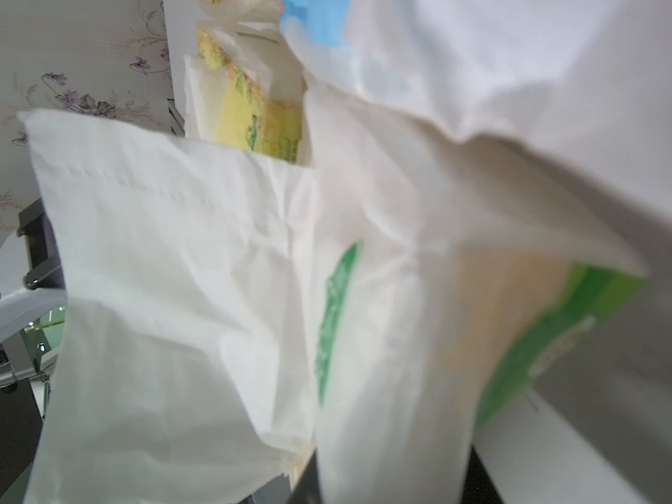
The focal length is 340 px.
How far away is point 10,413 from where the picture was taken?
0.858 meters

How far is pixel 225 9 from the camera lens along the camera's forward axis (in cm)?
16.9

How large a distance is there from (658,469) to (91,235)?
176 mm

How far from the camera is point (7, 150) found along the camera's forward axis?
56.0cm

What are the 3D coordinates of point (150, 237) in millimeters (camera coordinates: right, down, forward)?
(-62, -5, 126)

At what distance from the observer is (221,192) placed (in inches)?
4.51

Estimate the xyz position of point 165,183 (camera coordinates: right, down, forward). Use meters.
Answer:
(-0.054, -0.021, 0.118)

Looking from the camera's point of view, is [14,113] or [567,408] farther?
[14,113]

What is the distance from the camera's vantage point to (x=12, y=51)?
507 millimetres

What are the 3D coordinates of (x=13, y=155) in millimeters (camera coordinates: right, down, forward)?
(-459, -133, 565)

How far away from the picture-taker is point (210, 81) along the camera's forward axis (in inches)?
6.77

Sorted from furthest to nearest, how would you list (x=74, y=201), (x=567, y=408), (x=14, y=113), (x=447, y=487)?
(x=14, y=113)
(x=74, y=201)
(x=567, y=408)
(x=447, y=487)

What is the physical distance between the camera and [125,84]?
1.892 ft

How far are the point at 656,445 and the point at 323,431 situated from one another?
79mm

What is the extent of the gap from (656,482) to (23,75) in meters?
0.727

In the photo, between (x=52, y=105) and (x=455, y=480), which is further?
(x=52, y=105)

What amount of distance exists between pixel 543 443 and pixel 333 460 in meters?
0.076

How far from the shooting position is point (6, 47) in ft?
1.650

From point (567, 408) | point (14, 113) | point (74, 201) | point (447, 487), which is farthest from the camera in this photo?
point (14, 113)

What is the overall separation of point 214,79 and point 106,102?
52.2cm

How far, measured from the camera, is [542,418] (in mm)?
98

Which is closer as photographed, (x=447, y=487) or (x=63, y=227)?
(x=447, y=487)

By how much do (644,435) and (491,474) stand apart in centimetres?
6.1
